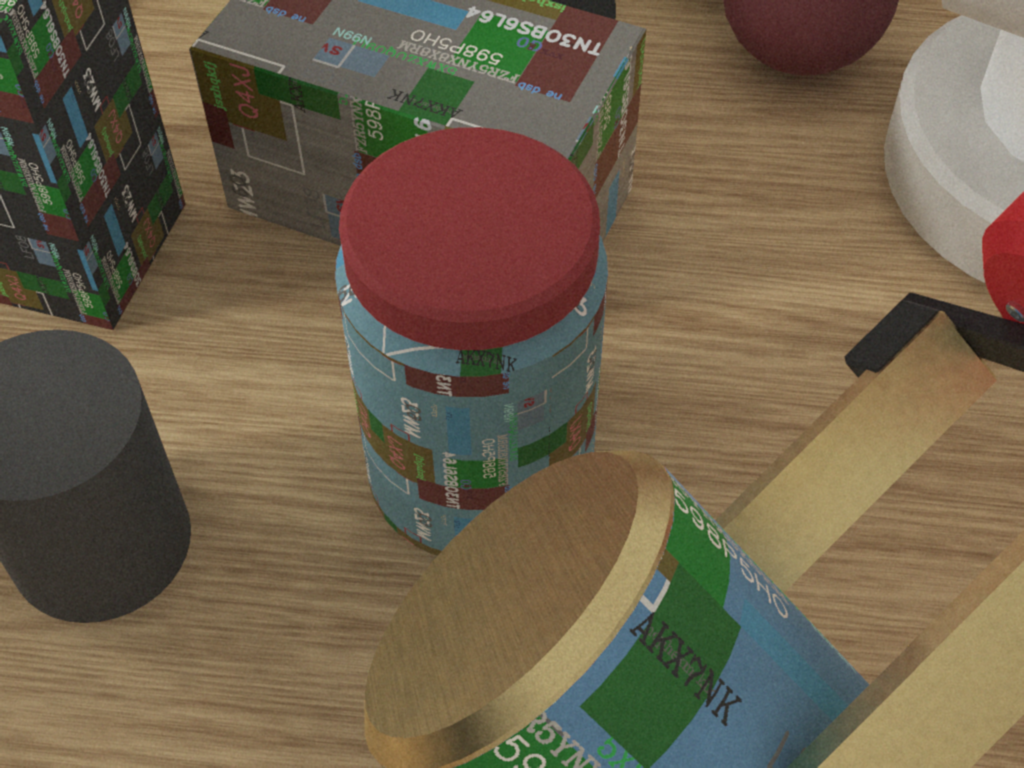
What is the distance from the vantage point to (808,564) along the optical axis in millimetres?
314

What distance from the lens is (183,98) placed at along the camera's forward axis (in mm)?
551

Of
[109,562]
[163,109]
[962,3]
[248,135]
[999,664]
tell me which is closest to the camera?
[999,664]

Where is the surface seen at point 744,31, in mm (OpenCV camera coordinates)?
(87, -132, 531)

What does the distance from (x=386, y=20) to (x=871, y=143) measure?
0.194 meters

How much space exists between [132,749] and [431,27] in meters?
0.241

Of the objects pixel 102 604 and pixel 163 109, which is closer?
pixel 102 604

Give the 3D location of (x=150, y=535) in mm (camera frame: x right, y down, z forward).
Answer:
(-104, 43, 405)

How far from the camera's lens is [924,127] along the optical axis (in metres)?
0.491

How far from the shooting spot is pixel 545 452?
387mm

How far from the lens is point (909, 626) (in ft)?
1.377

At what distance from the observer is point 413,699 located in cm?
24.8

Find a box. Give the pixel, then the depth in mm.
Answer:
(405, 81), 446 mm

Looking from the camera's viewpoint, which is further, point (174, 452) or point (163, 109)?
point (163, 109)

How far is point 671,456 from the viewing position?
455 mm

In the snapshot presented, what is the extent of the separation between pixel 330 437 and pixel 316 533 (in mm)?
36

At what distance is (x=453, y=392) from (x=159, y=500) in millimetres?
104

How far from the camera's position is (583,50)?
1.488 feet
